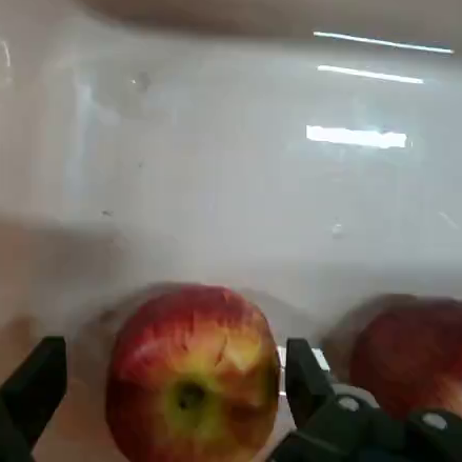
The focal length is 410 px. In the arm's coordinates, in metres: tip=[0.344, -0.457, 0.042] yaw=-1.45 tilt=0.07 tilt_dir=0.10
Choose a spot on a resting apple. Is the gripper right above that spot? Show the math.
Resting apple: pixel (458, 357)
Where the gripper would land: (178, 347)
Error right in the picture ≈ 0.095 m
Error up in the picture ≈ 0.004 m
Picture right, in the arm's axes = (cos(yaw), sin(yaw)) = (cos(-1.45), sin(-1.45)) = (0.121, -0.993)
Picture up, in the arm's axes = (-sin(yaw), cos(yaw)) = (0.993, 0.121)
Move = error right × picture right + error up × picture up = 0.095 × (0.121, -0.993) + 0.004 × (0.993, 0.121) = (0.015, -0.094) m
Goal = tip + move = (0.344, -0.457) + (0.015, -0.094) = (0.359, -0.551) m
Length of the move = √(0.015² + (-0.094)²) = 0.095 m
Lined up (within 0.02 m)? 0.095 ≥ 0.02, so no
